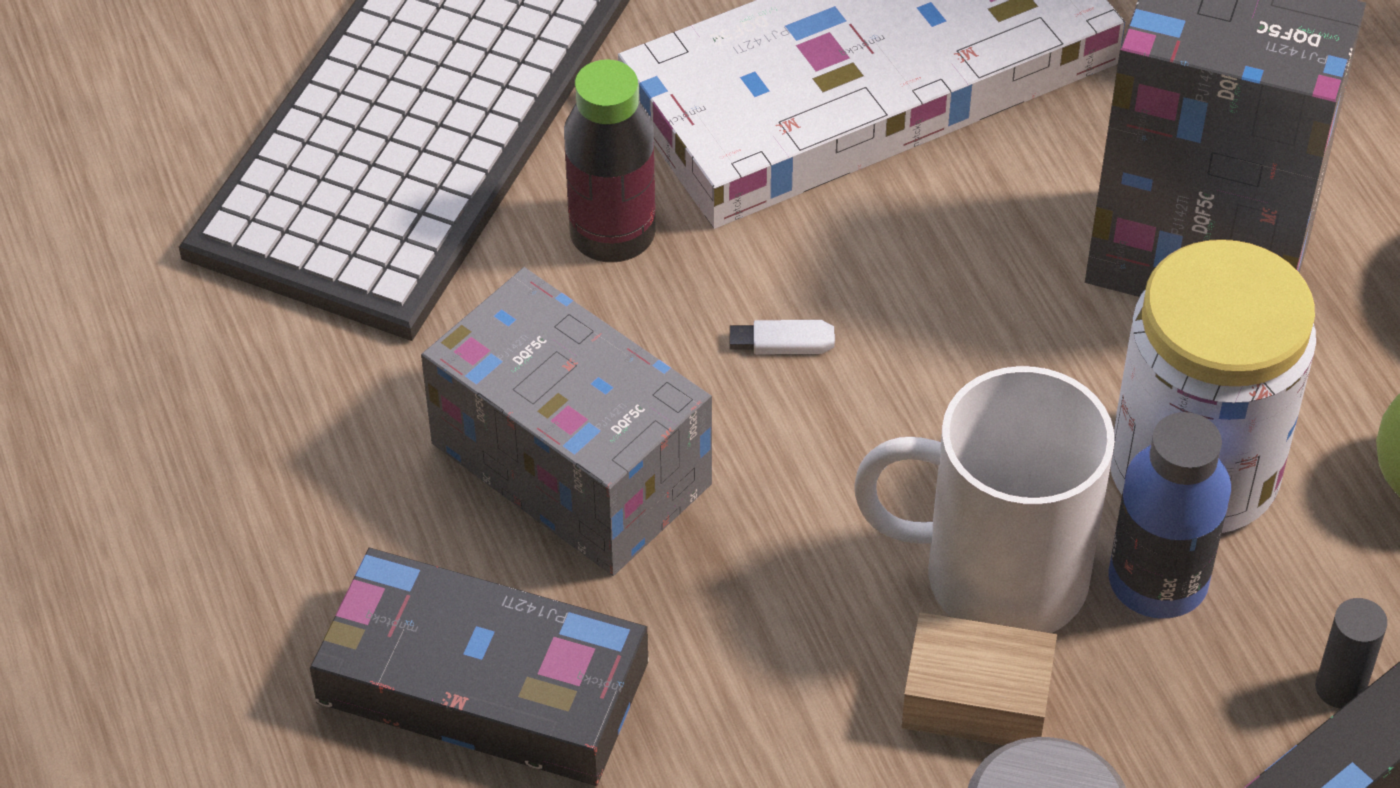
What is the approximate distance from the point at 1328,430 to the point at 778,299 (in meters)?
0.275

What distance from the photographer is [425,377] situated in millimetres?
1421

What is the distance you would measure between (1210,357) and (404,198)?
43.1 cm

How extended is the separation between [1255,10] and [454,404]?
0.411 meters

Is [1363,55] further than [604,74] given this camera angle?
Yes

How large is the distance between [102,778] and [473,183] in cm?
36.8

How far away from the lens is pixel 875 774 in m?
1.353

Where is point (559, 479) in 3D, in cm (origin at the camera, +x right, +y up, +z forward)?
(-6.4, -3.9, 139.1)

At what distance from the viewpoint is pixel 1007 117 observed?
1593 mm

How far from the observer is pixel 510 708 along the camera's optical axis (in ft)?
4.388

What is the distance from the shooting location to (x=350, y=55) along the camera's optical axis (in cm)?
159.8

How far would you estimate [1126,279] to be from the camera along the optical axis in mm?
1511

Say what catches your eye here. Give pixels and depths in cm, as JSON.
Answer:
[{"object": "cylinder", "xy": [1351, 651], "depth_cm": 133.7}]

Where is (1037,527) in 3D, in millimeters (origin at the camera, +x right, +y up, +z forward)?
(146, -58, 1324)

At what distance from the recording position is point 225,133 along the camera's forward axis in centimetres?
158.7

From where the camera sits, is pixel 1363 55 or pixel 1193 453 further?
pixel 1363 55

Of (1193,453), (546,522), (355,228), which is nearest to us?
(1193,453)

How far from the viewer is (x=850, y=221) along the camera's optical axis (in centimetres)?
155.0
